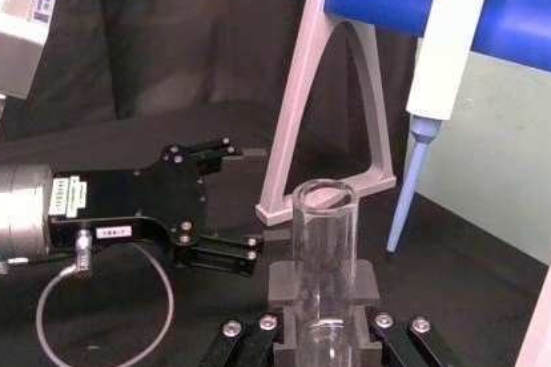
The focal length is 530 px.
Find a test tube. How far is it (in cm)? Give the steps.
Location: (337, 216)
Opposite edges: (297, 282), (354, 282)
Apparent span = 354 − 297 = 57 px
True span ≈ 1.5 cm
Depth = focal length × true span ÷ apparent span = 530 × 1.5 ÷ 57 = 13.9 cm
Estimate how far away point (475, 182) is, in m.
0.887
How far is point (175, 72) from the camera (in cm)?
80.3
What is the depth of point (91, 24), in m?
0.700
